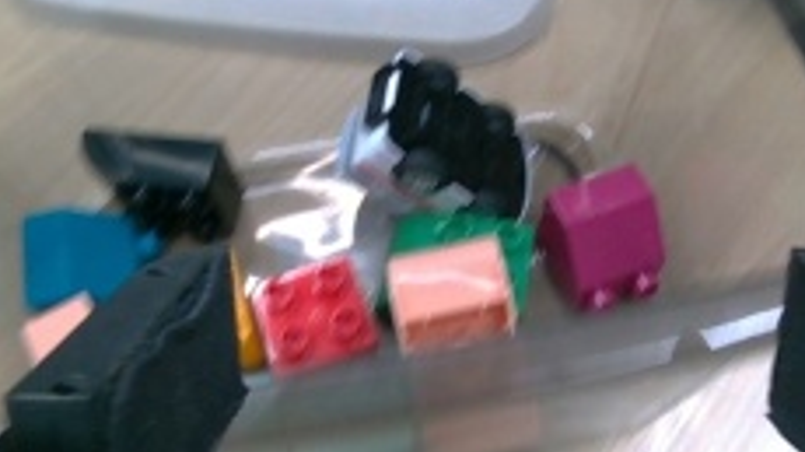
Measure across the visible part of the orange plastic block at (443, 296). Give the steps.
Physical span ≈ 3.4 cm
Edge pixels: (394, 308), (510, 282)
Span in the image = √((510 − 394)² + (308 − 282)²) = 119 px
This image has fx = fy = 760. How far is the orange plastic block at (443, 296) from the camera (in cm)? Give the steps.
Depth = focal length × physical span ÷ span in the image = 760 × 3.4 ÷ 119 = 21.7 cm
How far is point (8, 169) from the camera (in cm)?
29.0
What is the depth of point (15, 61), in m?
0.316
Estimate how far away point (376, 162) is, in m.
0.229
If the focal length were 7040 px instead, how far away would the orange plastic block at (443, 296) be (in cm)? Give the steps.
Depth = focal length × physical span ÷ span in the image = 7040 × 3.4 ÷ 119 = 201.1 cm
